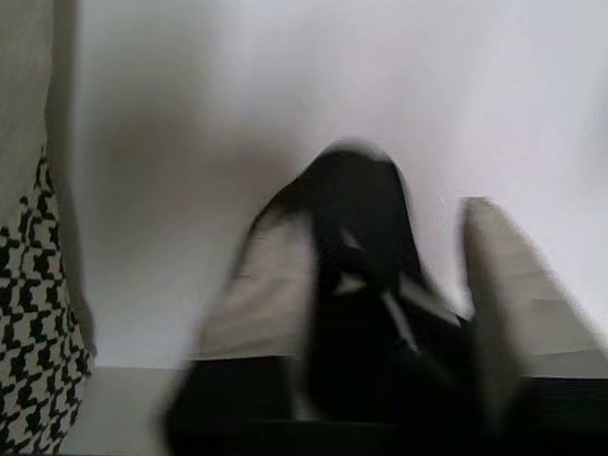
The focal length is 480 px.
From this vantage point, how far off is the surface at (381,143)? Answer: About 0.355 meters.
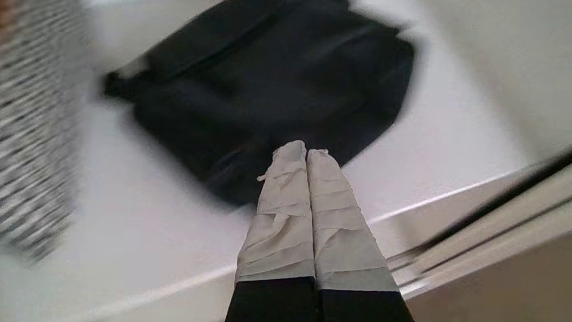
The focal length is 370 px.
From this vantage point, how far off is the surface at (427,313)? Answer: About 1.031 meters.
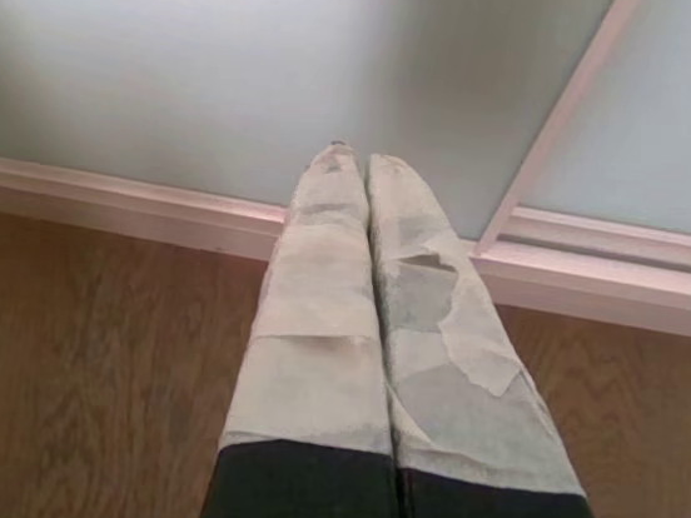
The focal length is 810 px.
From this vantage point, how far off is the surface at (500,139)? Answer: About 0.558 meters.
